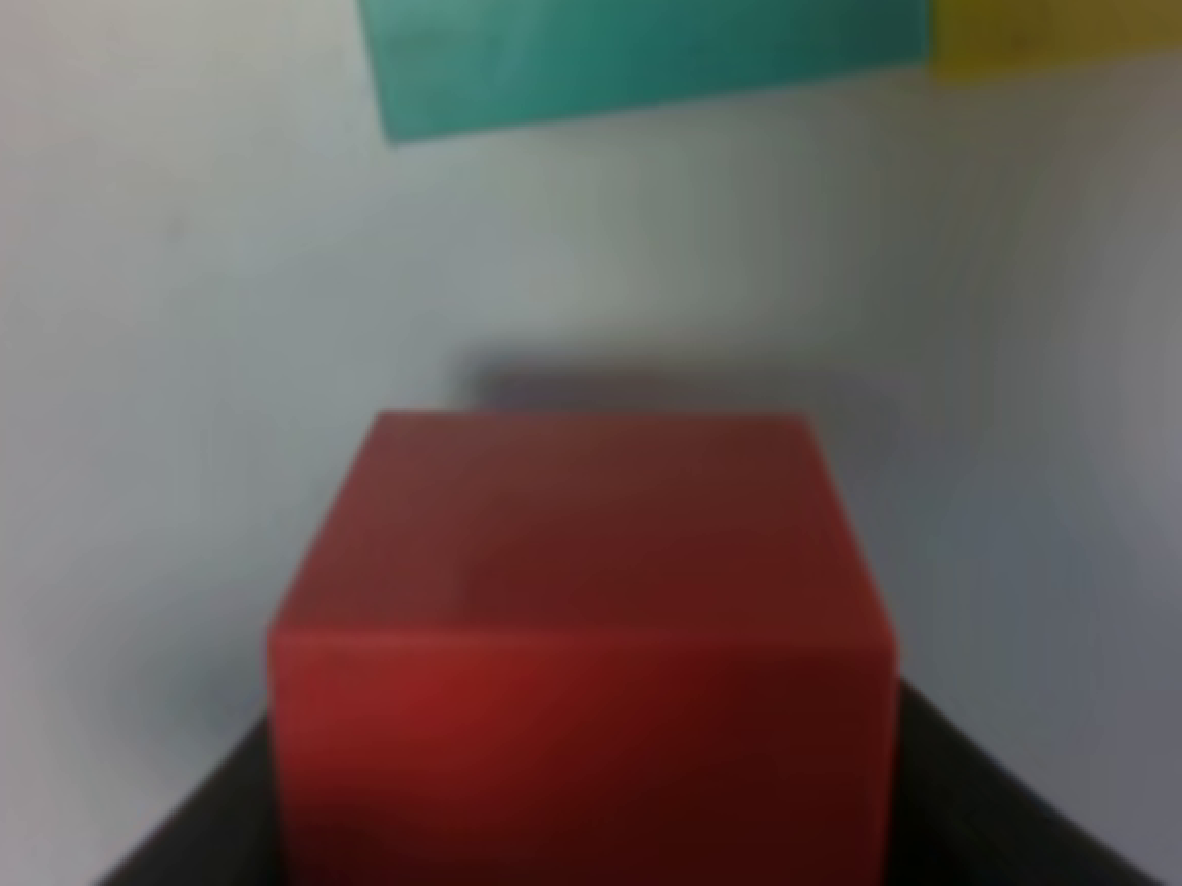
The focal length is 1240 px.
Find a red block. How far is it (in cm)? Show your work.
Position in the image: (584, 650)
Edges: (270, 650), (895, 650)
Size in pixels = 895 - 270 = 625 px
Real size ~ 4.2 cm
Distance from the camera = focal length * real size / size in pixels = 1240 * 4.2 / 625 = 8.3 cm
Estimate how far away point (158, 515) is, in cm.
14.3
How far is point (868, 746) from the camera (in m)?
0.086
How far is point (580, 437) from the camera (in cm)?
11.2
